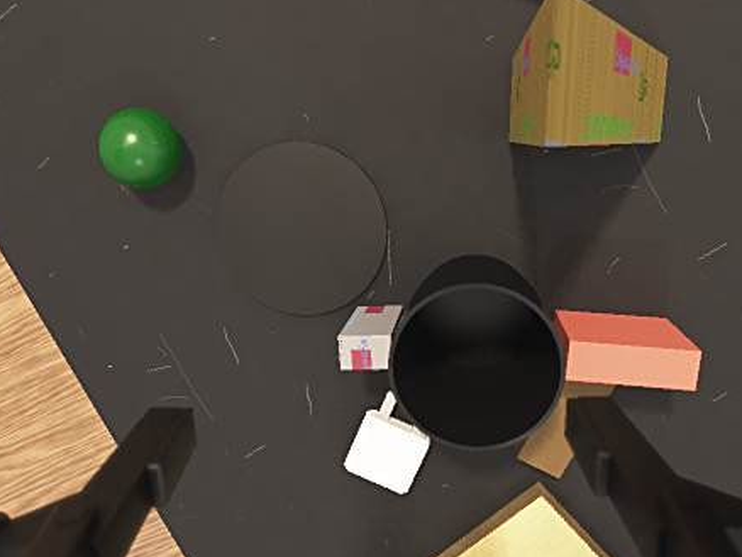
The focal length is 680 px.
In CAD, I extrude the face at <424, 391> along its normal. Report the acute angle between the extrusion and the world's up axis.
~88°
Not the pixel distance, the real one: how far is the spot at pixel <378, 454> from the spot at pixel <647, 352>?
~165 mm
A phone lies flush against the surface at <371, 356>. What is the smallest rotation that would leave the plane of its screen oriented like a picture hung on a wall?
~90°
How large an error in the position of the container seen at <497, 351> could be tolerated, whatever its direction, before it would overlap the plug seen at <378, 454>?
~26 mm
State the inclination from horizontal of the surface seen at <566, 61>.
~67°
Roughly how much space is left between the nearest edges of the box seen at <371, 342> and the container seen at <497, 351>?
~3 mm
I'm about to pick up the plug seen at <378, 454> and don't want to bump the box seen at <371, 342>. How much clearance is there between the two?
~32 mm
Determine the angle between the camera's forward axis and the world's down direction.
~14°
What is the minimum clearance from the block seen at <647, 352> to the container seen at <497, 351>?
~7 mm
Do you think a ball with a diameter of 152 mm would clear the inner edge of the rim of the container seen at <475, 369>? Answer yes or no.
no
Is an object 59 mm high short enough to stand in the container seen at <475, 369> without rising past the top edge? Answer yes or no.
yes
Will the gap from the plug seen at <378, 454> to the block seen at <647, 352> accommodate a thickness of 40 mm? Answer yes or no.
yes
